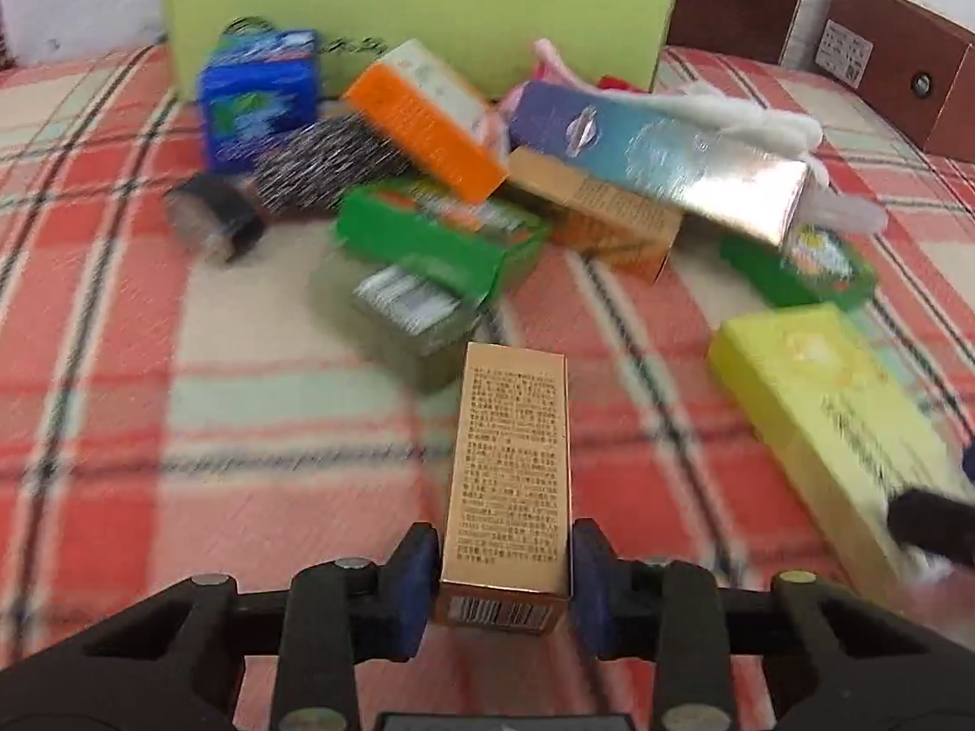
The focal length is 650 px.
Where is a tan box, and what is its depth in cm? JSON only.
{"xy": [504, 576], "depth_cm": 13.2}
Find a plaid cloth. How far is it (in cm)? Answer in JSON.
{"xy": [58, 418], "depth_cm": 17.8}
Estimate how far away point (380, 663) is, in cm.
14.6
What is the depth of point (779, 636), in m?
0.086
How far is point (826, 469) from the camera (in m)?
0.188
